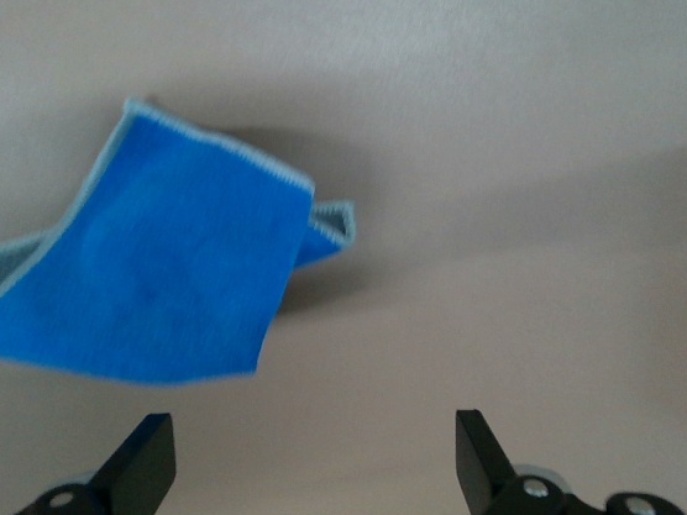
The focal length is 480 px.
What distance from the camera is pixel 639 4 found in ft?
0.789

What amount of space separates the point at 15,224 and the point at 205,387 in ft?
0.472

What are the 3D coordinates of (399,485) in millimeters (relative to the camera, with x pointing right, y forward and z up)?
(40, 343, -163)

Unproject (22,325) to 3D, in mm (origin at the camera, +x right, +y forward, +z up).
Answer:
(-161, 241, -34)

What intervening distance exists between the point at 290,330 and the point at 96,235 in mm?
120

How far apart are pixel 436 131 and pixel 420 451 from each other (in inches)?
8.53

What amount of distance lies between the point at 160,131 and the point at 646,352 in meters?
0.332

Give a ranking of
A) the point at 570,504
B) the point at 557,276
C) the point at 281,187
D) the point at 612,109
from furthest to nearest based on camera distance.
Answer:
the point at 557,276, the point at 612,109, the point at 281,187, the point at 570,504

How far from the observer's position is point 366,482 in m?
0.340

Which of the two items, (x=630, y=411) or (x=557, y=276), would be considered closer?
(x=557, y=276)

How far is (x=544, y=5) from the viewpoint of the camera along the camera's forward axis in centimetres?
23.8

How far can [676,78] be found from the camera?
0.835 ft

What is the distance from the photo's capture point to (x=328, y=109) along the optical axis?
0.250 m

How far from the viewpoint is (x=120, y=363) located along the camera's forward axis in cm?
23.1

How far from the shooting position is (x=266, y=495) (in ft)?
1.110

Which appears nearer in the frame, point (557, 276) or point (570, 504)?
point (570, 504)

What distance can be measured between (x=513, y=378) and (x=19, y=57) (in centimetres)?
33.7

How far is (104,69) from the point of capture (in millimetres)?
238

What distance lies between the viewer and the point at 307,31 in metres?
0.236

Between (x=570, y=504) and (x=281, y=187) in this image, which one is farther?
(x=281, y=187)

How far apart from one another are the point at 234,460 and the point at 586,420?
245 millimetres

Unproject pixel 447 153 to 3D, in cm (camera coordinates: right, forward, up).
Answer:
(5.8, 26.2, 5.7)

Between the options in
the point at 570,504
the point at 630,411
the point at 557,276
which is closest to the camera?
the point at 570,504
